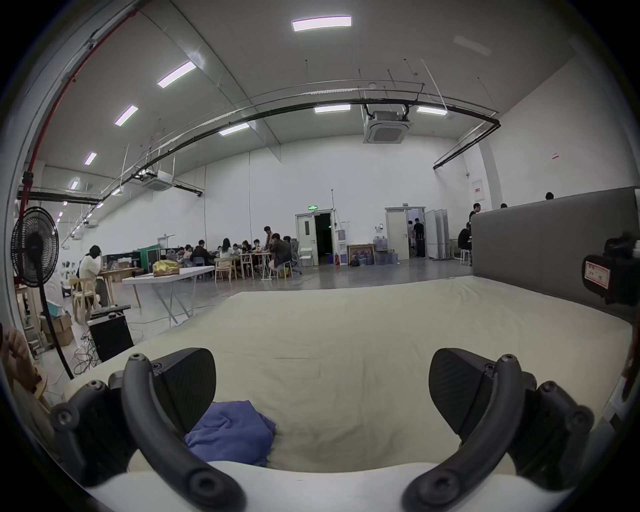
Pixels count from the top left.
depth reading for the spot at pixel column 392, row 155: 6.7 m.
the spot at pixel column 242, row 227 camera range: 7.5 m.
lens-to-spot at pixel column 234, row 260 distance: 5.3 m.
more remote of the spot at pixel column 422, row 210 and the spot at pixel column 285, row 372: The spot at pixel column 422, row 210.
